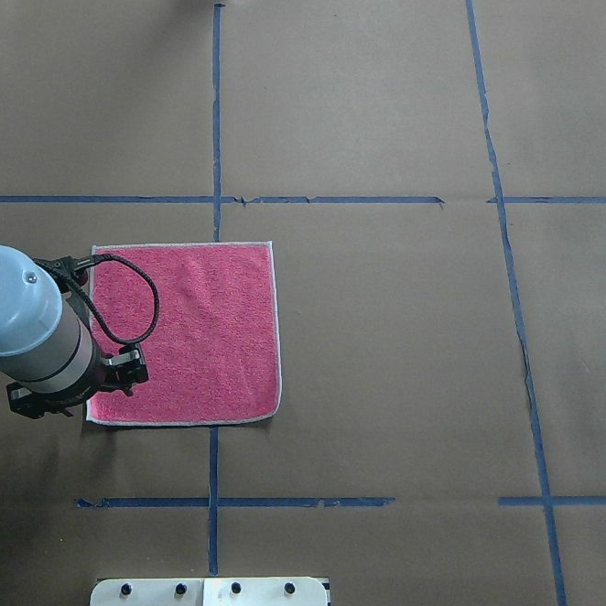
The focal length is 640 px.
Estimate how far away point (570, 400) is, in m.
0.802
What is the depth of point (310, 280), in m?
0.856
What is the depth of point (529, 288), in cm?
85.4
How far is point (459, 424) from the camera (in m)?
0.791
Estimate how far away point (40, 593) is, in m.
0.721
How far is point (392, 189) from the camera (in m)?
0.903
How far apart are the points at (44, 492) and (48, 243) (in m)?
0.321
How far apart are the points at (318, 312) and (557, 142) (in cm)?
44.5
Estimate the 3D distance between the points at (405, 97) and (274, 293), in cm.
37.7
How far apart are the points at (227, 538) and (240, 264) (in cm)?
34.2
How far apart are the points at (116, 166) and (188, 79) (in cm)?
18.0
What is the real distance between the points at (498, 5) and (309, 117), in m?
0.379
